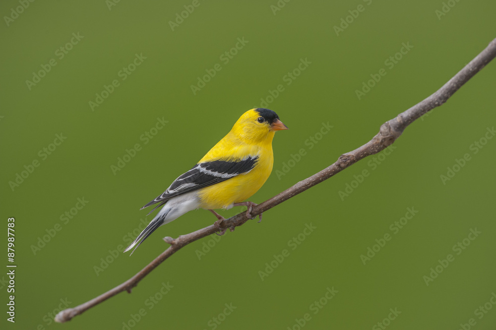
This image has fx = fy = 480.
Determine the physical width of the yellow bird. The real-world width of the yellow bird is close to 4.9 cm.
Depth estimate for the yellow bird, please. The distance from the camera to the yellow bird is 28.1 cm.
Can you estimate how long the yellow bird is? Along its longest axis, the yellow bird measures 12.0 cm.
